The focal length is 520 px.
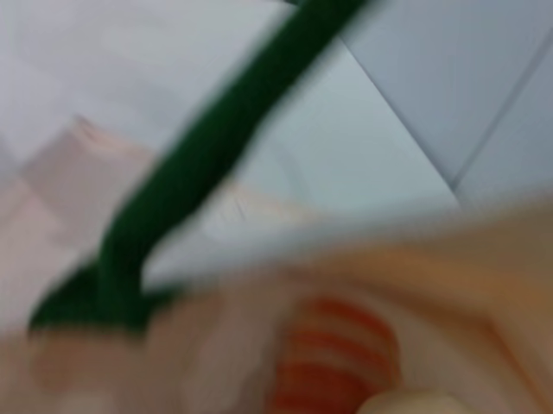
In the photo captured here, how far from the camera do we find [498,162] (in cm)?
43.3

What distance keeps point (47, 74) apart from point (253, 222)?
0.204 metres

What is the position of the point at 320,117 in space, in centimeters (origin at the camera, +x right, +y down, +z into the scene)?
(3.5, -8.5, 49.2)

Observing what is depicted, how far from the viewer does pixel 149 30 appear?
1.676ft

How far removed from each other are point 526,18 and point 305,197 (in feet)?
0.709

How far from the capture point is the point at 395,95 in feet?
1.814

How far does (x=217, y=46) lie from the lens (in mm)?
530

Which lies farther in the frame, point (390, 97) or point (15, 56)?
point (390, 97)

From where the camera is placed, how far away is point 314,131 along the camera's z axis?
0.472 m

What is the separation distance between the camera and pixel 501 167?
43.0cm

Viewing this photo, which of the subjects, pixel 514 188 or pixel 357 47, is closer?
pixel 514 188

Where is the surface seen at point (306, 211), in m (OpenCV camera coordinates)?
(0.018, 0.003, 0.392)

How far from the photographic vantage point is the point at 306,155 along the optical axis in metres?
0.443

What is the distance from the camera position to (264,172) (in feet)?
1.351

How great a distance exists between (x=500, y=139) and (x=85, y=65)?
0.347 meters

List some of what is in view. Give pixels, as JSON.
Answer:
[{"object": "pastry", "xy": [415, 404]}, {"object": "strap", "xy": [217, 155]}, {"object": "bread", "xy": [333, 366]}]

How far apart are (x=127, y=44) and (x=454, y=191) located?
0.326m

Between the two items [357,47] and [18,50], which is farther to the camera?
[357,47]
